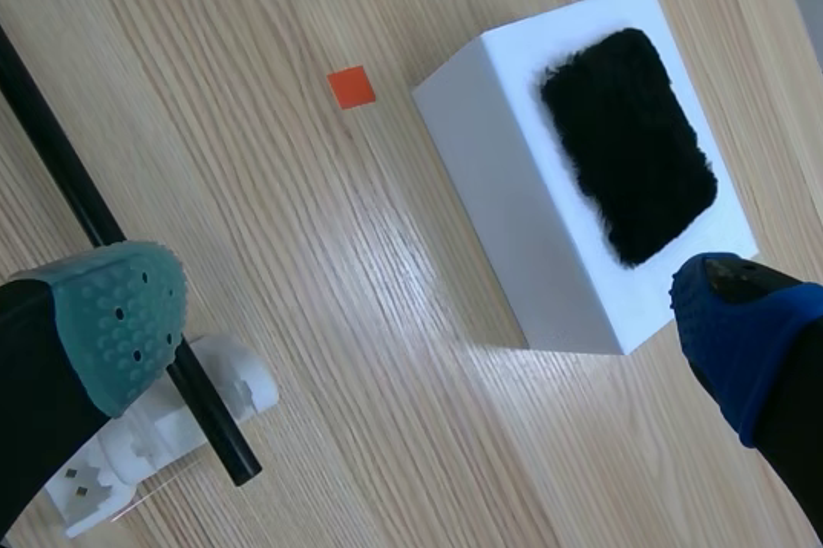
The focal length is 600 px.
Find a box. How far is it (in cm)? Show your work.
Position in the image: (577, 302)
Edge pixels: (523, 20), (655, 333)
Size in pixels = √((655 - 523)² + (333 - 20)²) = 340 px
Actual size ≈ 15.2 cm
Distance from the camera = focal length · actual size / size in pixels = 600 · 15.2 / 340 = 26.8 cm
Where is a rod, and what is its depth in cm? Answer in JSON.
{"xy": [29, 104], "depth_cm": 22.8}
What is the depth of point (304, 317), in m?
0.279
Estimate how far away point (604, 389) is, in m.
0.358
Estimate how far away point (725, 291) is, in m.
0.095
